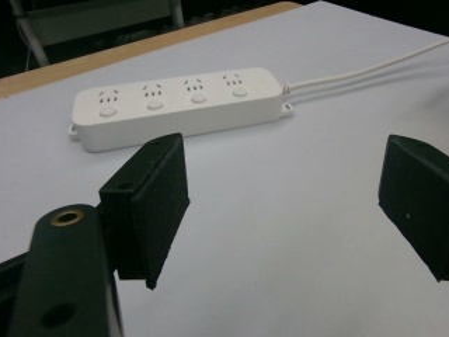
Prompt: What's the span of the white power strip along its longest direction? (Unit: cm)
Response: 20.1 centimeters

